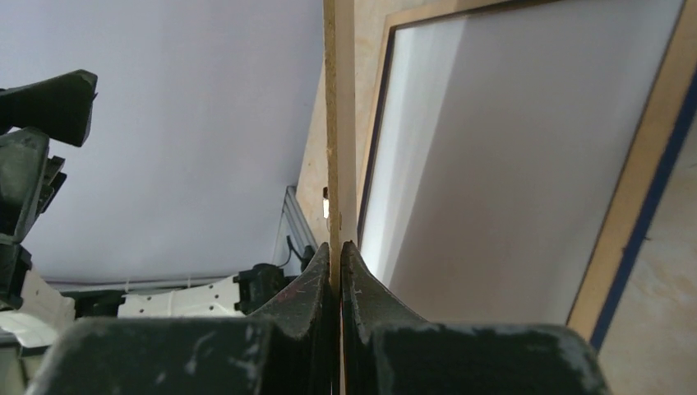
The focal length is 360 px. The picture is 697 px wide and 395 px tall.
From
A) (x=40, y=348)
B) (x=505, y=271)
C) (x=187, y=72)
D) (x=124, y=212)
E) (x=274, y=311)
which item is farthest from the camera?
(x=124, y=212)

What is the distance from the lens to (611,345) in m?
0.22

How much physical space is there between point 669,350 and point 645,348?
0.01m

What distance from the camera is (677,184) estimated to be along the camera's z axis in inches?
7.70

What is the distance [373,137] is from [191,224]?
569mm

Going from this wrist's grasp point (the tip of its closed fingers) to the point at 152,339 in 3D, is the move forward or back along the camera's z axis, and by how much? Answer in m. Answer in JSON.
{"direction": "back", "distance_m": 0.117}

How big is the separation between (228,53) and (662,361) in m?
0.73

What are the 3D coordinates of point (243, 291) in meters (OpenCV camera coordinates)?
(-0.174, 0.152, 0.588)

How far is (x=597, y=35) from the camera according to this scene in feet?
0.75

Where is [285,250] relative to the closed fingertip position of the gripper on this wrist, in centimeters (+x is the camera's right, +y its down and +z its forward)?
(-15.0, 10.3, 71.7)

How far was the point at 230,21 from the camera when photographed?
654 mm

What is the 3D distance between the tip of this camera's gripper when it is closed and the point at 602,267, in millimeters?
178

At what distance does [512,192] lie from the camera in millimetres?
283

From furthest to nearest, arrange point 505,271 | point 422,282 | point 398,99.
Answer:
point 398,99
point 422,282
point 505,271

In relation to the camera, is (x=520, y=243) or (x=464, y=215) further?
(x=464, y=215)

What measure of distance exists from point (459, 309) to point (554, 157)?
0.16 m

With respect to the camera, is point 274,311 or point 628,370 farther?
point 628,370

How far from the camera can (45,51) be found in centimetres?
58.2

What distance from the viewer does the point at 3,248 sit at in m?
0.32

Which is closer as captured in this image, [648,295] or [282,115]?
[648,295]

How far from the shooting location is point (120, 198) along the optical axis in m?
0.75

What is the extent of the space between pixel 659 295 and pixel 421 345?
24.7cm

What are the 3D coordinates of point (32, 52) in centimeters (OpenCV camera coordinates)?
(-51.9, -24.2, 57.7)

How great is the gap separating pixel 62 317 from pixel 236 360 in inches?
24.74

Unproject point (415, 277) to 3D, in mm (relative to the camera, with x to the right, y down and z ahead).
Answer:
(74, 87, 397)

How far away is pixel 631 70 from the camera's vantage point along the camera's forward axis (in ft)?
0.69

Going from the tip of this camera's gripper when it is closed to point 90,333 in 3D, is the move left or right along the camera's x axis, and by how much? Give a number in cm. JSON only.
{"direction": "left", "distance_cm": 2.0}
